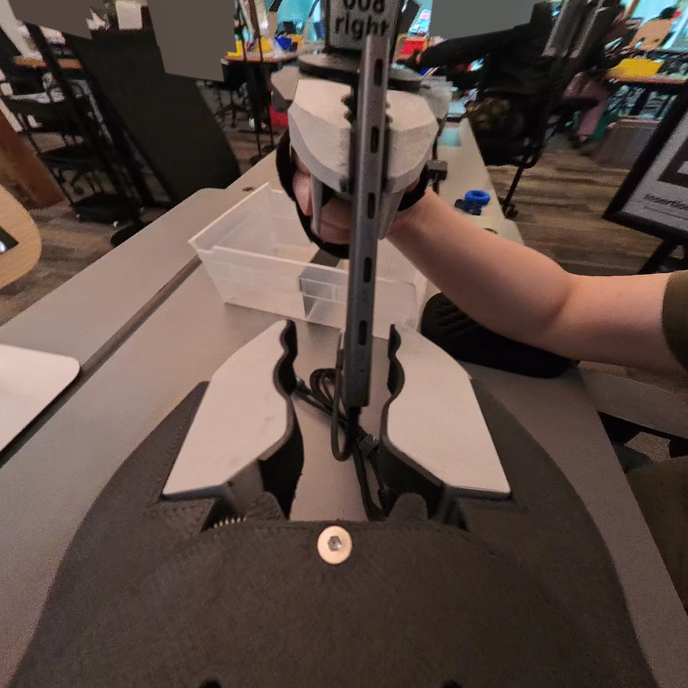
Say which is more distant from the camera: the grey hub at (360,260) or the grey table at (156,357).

Probably the grey table.

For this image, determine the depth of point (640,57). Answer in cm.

About 313.4 centimetres from the camera.

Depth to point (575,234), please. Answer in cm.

Roughly 208.8 centimetres from the viewpoint.

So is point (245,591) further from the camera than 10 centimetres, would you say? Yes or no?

No.

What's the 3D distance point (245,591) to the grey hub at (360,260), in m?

approx 0.085 metres

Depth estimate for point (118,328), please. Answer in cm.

39.2 centimetres from the camera.

